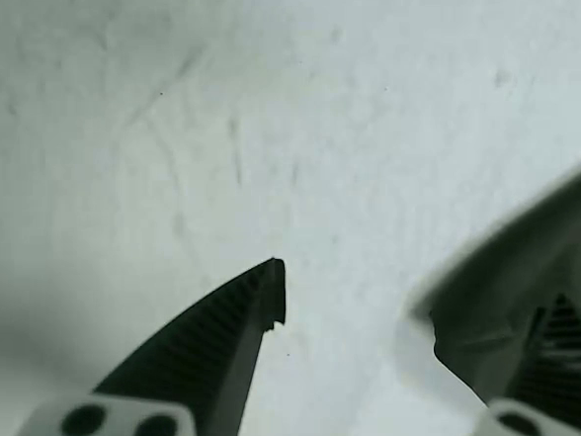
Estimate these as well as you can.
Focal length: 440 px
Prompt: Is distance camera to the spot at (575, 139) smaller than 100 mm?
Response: No.

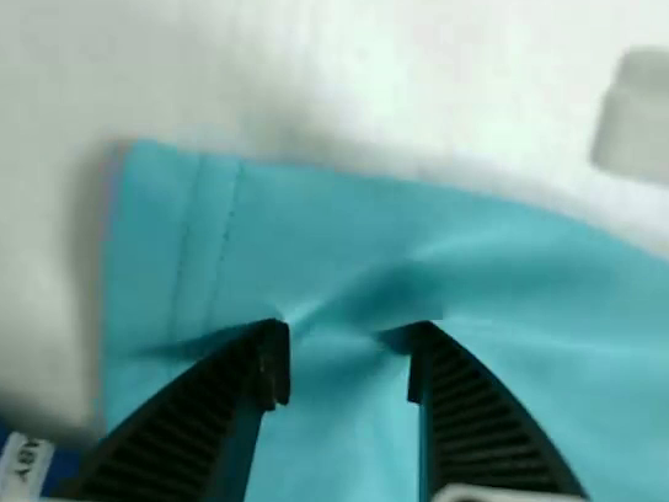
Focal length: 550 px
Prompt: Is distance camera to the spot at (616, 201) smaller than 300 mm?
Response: Yes.

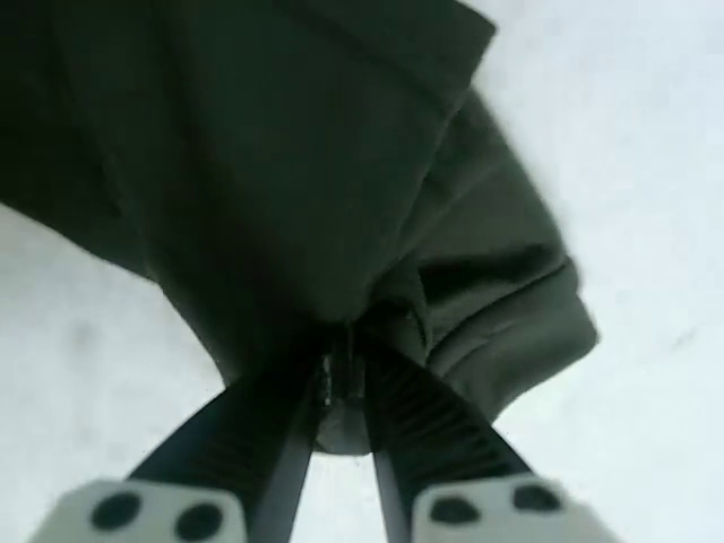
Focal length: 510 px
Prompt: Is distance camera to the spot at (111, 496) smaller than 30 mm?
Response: No.

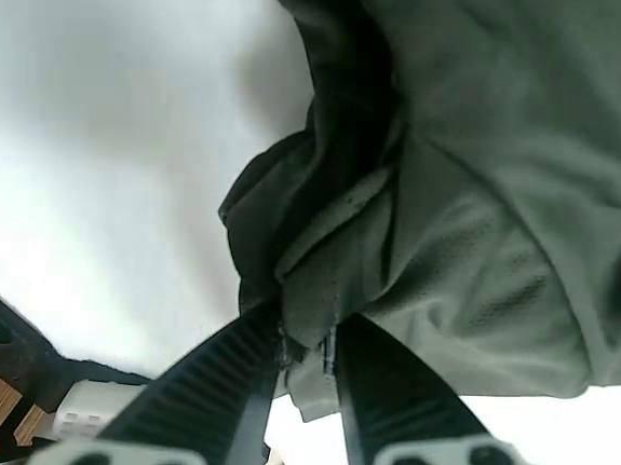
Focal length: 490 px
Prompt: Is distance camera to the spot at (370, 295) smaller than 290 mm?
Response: Yes.

